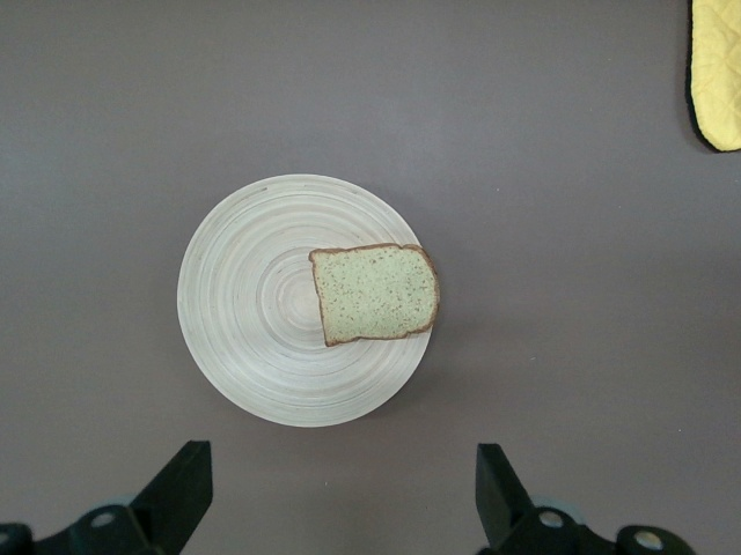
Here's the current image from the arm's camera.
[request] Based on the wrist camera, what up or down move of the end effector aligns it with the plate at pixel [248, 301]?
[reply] 6 mm up
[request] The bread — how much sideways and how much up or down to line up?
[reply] 13 mm to the right and 24 mm up
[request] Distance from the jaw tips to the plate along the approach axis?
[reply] around 386 mm
